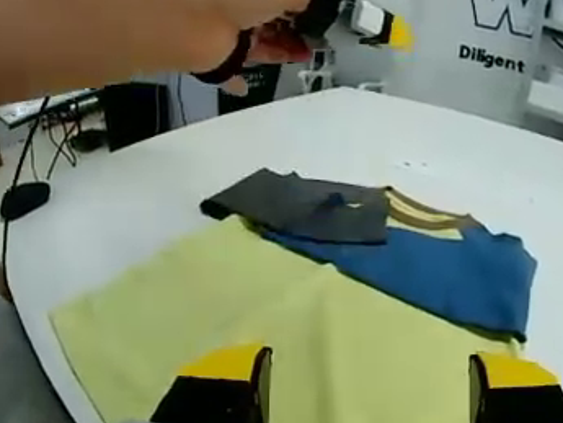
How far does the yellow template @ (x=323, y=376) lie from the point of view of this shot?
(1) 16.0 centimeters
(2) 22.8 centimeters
2
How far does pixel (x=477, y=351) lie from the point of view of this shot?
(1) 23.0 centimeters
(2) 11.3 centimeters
1
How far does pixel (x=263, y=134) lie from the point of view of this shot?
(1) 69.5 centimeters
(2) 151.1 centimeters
1
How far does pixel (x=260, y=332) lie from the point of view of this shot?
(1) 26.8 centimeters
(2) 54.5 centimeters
1
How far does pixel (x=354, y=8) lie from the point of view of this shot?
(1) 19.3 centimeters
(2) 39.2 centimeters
1
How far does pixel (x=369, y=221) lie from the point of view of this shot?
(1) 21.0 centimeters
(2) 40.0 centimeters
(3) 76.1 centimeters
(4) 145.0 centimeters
2
